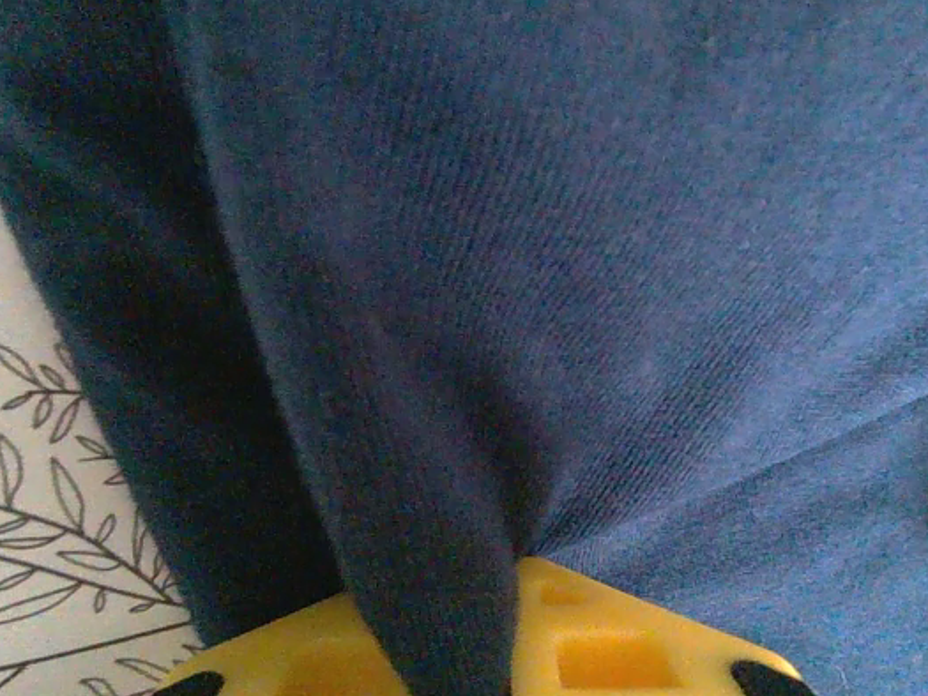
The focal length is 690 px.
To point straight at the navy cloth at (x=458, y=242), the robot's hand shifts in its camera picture up.
